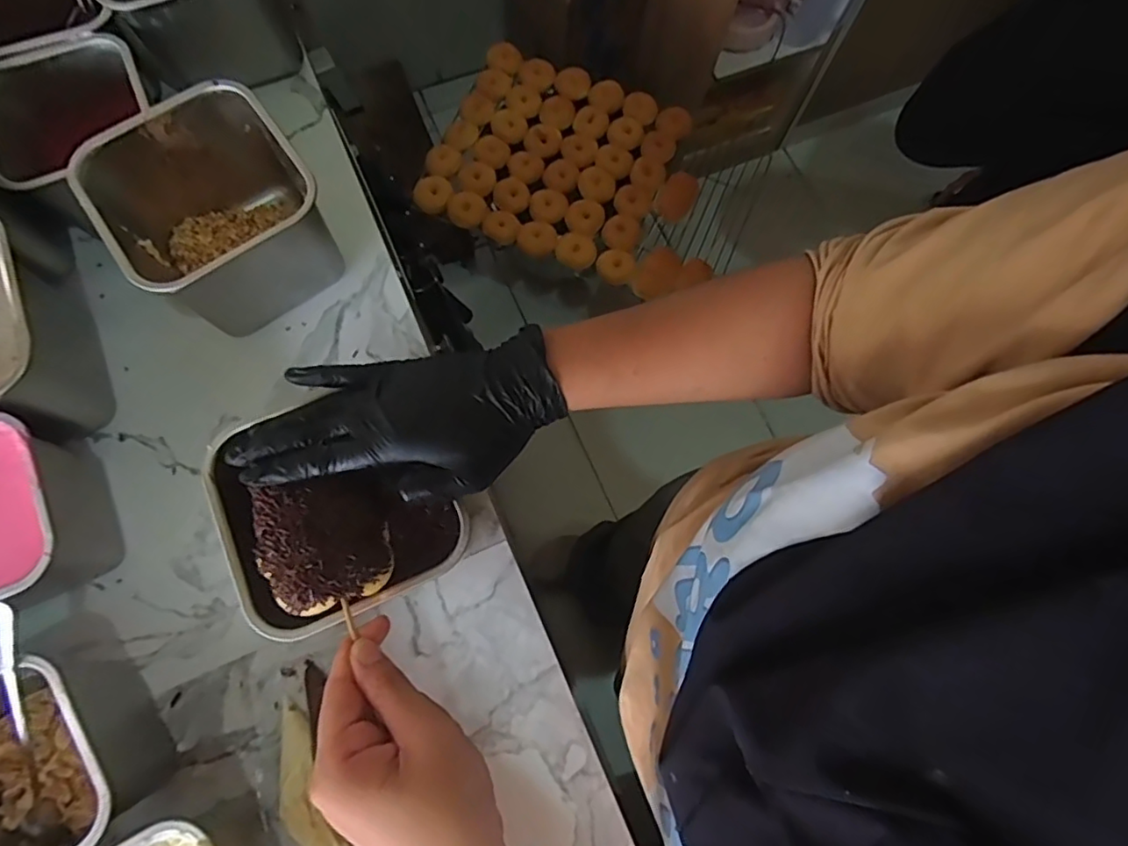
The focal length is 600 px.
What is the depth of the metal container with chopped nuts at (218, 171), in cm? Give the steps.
Edge pixels: (142, 111), (272, 322)
Actual size: about 19.2 cm
Size in pixels = sqrt((272 - 142)^2 + (322 - 111)^2) = 248 px
Distance from the camera = focal length * actual size / size in pixels = 600 * 19.2 / 248 = 46.5 cm
